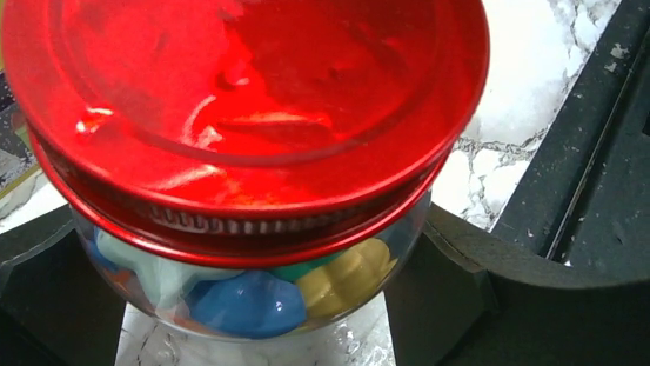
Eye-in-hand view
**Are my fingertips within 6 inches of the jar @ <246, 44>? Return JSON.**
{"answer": true}

